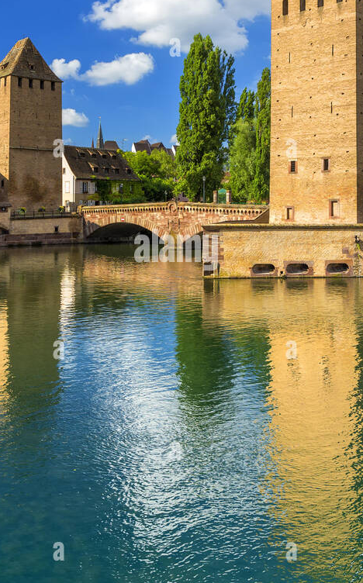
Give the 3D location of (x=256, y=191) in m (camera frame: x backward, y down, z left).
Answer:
(-64.42, -8.98, -6.74)

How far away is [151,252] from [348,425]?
51.4 m

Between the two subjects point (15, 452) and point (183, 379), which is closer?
point (15, 452)

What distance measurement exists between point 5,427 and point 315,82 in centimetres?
3331

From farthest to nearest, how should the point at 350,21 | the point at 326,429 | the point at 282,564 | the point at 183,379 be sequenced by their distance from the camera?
1. the point at 350,21
2. the point at 183,379
3. the point at 326,429
4. the point at 282,564

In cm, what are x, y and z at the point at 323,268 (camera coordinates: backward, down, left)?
(-3874, -124, -769)

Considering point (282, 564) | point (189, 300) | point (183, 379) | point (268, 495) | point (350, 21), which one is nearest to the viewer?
point (282, 564)

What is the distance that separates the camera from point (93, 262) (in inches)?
2028

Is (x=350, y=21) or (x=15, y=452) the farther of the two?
(x=350, y=21)

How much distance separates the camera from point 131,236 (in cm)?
7736

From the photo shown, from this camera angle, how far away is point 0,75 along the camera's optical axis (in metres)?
77.5

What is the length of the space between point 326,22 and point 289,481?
35592 mm

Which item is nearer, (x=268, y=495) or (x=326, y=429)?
(x=268, y=495)

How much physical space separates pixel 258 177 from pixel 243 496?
183ft

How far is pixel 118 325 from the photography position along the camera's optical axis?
25072 mm

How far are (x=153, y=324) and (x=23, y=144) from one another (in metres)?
56.6

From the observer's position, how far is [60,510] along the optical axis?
1022 centimetres

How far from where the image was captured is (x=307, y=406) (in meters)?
15.1

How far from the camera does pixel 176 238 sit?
58061 mm

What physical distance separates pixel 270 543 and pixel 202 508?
1.35 meters

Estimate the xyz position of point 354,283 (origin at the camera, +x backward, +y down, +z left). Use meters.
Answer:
(-36.22, -0.42, -8.72)

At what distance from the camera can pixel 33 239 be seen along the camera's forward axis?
227 feet

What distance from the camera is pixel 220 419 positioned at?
47.2 ft
